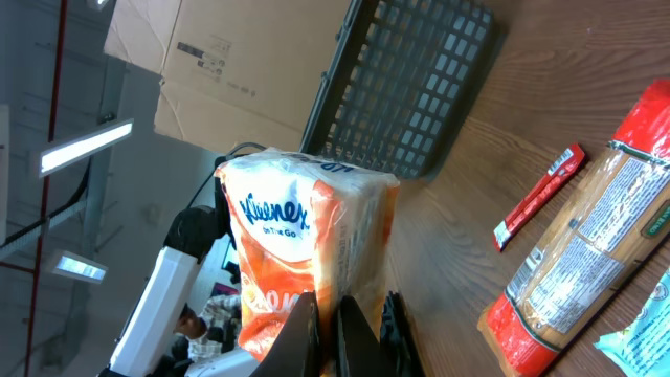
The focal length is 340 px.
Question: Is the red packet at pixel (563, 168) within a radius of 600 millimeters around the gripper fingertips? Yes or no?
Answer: Yes

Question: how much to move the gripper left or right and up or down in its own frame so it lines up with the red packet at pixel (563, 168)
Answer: Right 253 millimeters; down 64 millimeters

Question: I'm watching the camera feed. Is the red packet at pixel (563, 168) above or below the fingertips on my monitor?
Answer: Above

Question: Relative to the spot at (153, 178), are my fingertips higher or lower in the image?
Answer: Lower

